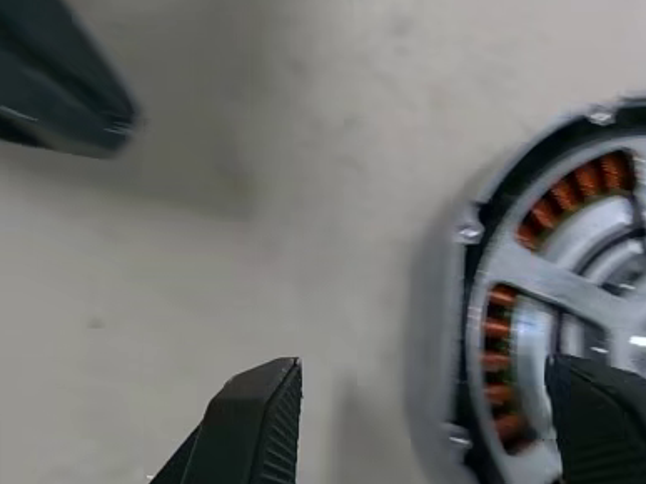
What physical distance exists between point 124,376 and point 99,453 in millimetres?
14

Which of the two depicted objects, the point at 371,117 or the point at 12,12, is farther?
the point at 371,117

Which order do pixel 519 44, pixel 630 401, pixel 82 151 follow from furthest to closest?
1. pixel 519 44
2. pixel 82 151
3. pixel 630 401

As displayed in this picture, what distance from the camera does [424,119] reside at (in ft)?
0.475

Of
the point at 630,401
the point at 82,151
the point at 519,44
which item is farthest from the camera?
the point at 519,44

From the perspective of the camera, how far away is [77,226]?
124 millimetres

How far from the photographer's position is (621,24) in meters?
0.160

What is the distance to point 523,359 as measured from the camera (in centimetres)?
12.1

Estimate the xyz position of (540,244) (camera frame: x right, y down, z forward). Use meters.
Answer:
(0.042, 0.001, 0.125)

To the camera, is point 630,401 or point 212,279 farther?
point 212,279

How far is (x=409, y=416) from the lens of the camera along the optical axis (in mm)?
130

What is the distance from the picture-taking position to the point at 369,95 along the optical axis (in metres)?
0.143

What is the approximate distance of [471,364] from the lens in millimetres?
119

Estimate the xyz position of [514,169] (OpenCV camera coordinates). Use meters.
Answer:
(0.037, -0.014, 0.126)

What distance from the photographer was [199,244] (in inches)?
5.06

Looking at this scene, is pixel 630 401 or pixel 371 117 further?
pixel 371 117

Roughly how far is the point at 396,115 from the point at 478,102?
20mm

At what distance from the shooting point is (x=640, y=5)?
0.162m

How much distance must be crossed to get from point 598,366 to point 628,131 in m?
0.059

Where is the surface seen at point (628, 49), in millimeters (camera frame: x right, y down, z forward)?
(74, -46, 159)

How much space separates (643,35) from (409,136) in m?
0.067

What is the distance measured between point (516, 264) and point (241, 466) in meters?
0.073

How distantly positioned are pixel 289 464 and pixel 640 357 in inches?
2.89
